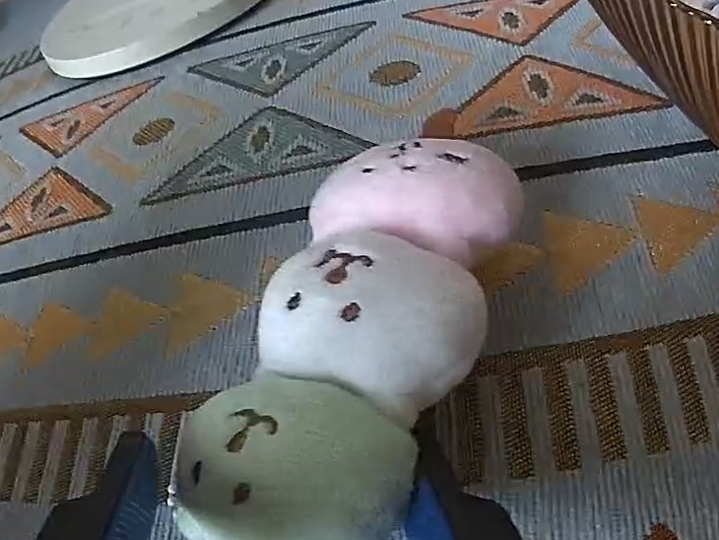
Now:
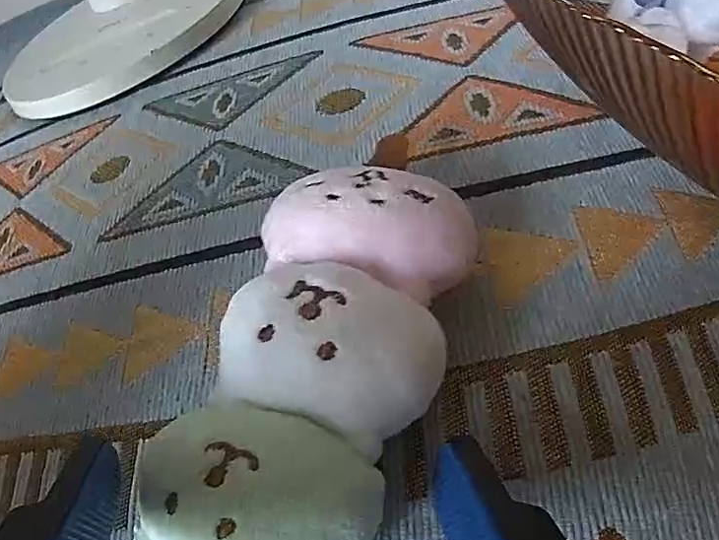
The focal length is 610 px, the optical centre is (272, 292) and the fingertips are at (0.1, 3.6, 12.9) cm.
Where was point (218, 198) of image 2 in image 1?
[267, 165]
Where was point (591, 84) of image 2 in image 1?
[665, 71]
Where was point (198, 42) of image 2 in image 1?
[245, 7]
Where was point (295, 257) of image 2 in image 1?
[343, 230]
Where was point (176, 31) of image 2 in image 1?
out of view
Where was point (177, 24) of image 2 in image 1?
out of view
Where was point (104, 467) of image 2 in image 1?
[150, 448]
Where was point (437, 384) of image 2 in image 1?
[476, 357]
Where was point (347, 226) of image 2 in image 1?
[395, 200]
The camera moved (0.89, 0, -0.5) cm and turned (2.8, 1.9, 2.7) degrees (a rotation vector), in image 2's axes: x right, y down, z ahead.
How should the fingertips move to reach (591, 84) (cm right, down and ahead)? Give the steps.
Match in image 1: (665, 71)
Lens distortion: too large to triangulate
Depth ≈ 11.2 cm
Right of the camera ≈ 6.8 cm
Down from the camera ≈ -4.4 cm
Offset = (right, down, depth) - fingertips = (6.8, -4.4, 11.2) - (0.1, 3.6, 12.9) = (6.7, -8.0, -1.7) cm
Between the fingers? no
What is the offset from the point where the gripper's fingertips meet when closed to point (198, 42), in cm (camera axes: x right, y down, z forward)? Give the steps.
Match in image 1: (245, 7)
Lens distortion: too large to triangulate
Depth ≈ 28.2 cm
Right of the camera ≈ -3.7 cm
Down from the camera ≈ -12.3 cm
Offset = (right, down, depth) - fingertips = (-3.7, -12.3, 28.2) - (0.1, 3.6, 12.9) = (-3.8, -15.9, 15.3) cm
Between the fingers? no
